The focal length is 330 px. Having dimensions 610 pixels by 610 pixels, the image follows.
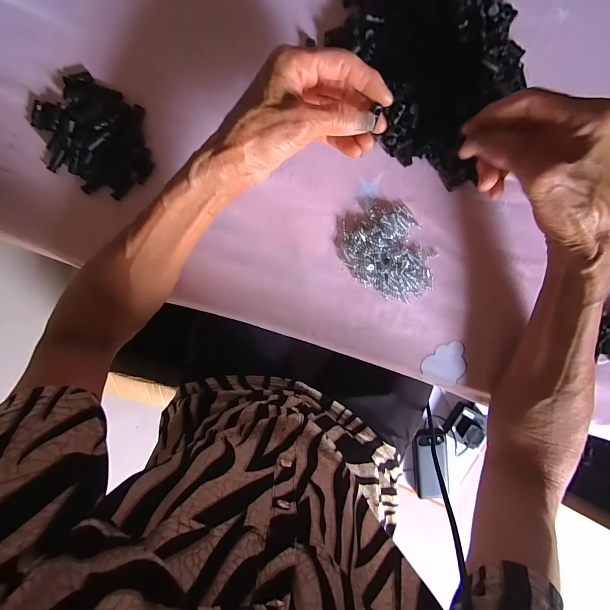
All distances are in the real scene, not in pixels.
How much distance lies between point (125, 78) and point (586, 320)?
456 mm

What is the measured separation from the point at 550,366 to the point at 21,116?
0.538 m

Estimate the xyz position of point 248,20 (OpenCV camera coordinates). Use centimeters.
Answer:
(-5.3, -26.6, 30.5)

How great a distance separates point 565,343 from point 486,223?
130 millimetres

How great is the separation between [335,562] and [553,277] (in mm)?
281

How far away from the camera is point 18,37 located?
0.307 meters

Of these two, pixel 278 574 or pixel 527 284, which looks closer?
pixel 278 574

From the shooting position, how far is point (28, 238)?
0.322 metres

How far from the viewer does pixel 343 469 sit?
1.234ft

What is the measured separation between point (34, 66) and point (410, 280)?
41.4 centimetres

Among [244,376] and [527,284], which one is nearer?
[527,284]

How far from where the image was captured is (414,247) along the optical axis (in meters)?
0.321

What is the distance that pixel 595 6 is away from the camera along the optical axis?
0.296 m

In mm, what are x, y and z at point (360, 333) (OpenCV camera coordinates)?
(57, 29, 333)

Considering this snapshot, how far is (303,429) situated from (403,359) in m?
0.150

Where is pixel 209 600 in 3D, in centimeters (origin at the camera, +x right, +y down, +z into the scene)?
(-5.6, 17.3, 19.0)

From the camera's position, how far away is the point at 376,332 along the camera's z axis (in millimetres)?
333

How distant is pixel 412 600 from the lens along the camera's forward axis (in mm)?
249

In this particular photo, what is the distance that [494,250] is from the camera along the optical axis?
0.327m

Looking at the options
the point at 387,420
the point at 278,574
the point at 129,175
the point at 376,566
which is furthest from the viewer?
the point at 387,420

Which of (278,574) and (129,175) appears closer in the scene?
(278,574)

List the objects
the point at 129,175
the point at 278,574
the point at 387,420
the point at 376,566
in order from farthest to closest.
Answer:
the point at 387,420, the point at 129,175, the point at 376,566, the point at 278,574

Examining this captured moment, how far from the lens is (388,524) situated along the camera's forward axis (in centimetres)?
45.5
